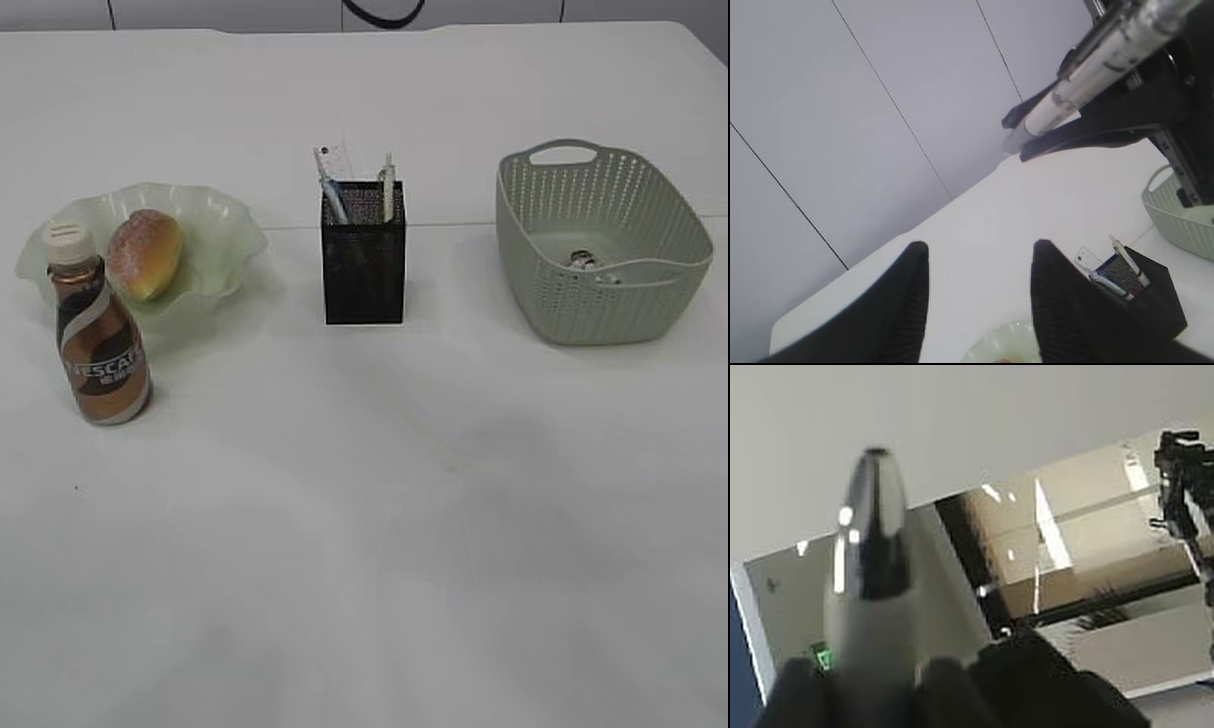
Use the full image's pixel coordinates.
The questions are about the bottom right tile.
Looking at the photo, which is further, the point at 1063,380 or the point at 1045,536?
the point at 1045,536

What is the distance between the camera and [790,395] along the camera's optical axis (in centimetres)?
111.9

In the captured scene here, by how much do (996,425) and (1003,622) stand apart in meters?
5.213

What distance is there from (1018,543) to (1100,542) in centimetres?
52.5

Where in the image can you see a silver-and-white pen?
(867, 622)

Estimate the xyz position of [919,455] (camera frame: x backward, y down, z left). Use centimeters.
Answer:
(-112.2, -11.1, 6.4)

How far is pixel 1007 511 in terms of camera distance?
19.939ft

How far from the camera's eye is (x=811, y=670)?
0.112 m

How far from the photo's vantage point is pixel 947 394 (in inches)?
43.39

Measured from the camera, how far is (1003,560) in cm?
618.9

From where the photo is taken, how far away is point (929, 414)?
111.0 centimetres

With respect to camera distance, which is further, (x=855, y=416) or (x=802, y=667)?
(x=855, y=416)

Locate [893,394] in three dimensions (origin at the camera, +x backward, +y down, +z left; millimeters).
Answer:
(-1107, -186, 95)

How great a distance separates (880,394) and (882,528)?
103.0 cm

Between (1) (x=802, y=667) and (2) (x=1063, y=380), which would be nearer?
(1) (x=802, y=667)

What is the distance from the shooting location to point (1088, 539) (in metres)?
6.064

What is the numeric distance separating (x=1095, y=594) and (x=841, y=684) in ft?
19.970

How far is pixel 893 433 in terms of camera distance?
3.669 feet
